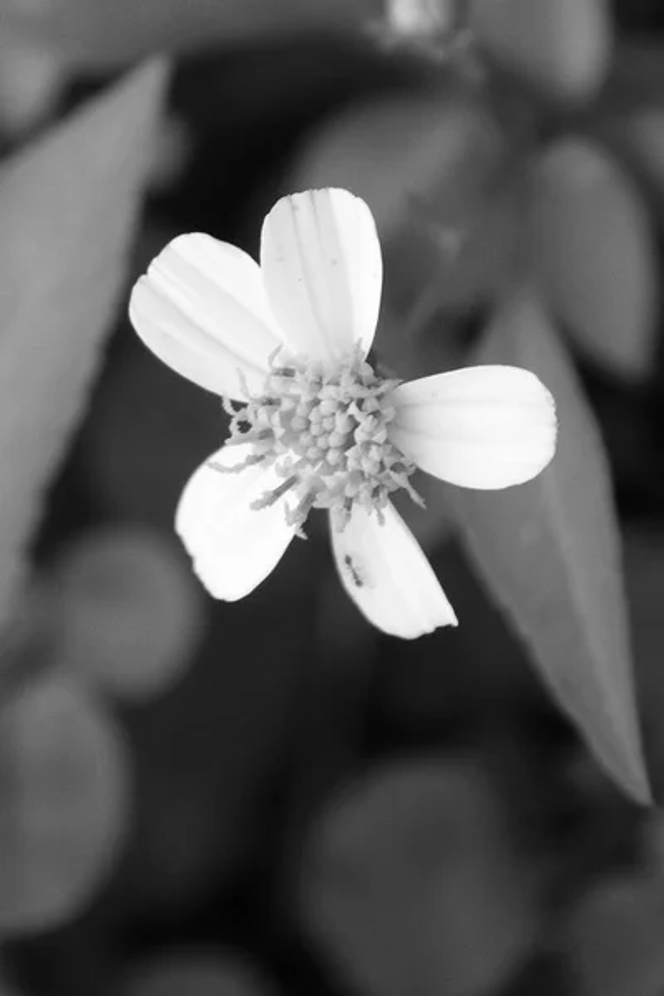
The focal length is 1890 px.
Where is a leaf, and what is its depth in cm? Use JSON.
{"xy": [563, 555], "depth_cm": 12.0}
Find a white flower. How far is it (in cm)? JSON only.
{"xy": [322, 409], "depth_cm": 11.7}
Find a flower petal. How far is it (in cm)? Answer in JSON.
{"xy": [322, 273], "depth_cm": 11.1}
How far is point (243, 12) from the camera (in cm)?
14.9
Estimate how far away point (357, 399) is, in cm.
11.7
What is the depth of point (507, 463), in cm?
10.8
